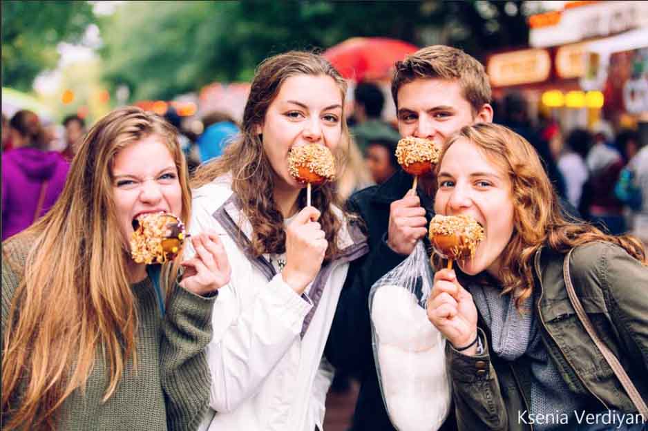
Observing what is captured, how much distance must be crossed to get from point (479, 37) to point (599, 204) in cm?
747

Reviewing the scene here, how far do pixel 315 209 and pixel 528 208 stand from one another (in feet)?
2.67

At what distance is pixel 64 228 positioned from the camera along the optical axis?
2.77 metres

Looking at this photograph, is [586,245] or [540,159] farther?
[540,159]

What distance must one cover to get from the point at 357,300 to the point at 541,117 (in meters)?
11.0

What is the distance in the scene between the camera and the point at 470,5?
1733 centimetres

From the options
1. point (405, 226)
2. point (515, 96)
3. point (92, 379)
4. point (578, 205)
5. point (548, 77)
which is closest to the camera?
point (92, 379)

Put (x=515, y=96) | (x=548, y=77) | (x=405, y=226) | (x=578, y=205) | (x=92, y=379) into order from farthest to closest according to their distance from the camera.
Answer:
(x=548, y=77), (x=578, y=205), (x=515, y=96), (x=405, y=226), (x=92, y=379)

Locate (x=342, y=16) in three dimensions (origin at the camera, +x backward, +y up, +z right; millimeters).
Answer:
(-16734, 4407, 406)

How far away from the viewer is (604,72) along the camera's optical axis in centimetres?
971

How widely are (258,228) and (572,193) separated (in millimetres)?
8170

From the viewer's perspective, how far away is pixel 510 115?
7.97m

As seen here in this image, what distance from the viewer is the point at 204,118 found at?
338 inches

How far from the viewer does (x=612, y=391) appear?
8.58 feet

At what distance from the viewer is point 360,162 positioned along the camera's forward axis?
6.76 m

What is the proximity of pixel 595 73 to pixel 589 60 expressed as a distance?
20 centimetres

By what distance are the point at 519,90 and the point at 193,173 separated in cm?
1202

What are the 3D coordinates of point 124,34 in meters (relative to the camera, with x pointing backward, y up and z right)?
(-39.78, 9.57, -10.55)

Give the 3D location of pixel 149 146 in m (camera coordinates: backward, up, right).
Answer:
(-2.79, 0.25, -0.65)

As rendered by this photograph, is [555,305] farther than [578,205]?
No

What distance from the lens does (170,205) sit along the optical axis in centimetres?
279

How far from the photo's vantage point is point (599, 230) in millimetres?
2945
